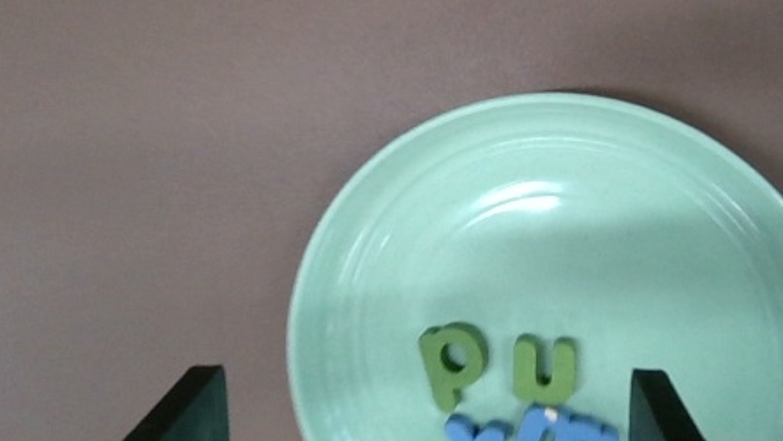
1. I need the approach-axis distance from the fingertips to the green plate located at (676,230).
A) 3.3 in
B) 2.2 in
A) 3.3 in
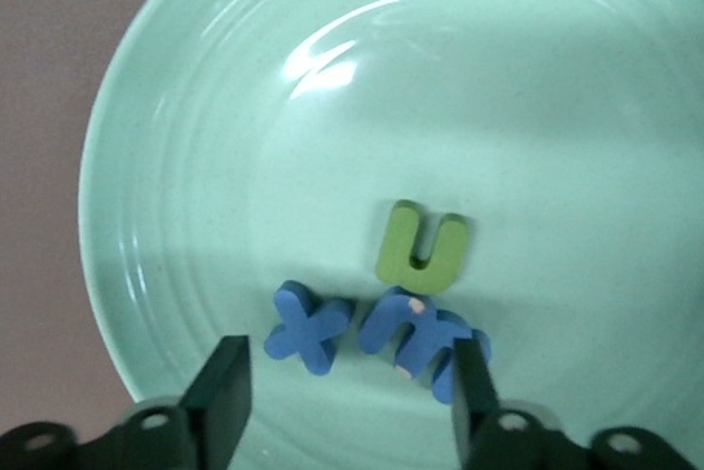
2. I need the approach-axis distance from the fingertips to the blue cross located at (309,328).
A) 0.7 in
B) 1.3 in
A) 0.7 in
